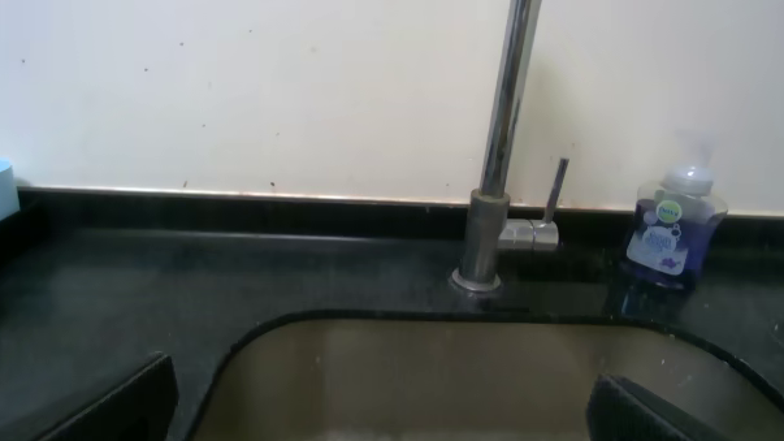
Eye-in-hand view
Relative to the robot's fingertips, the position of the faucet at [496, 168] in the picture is higher.
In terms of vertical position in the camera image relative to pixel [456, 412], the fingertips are further up.
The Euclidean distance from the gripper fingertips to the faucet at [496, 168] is 25.1 centimetres.
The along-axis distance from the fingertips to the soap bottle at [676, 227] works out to 24.0 centimetres.
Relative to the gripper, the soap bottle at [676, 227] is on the right.
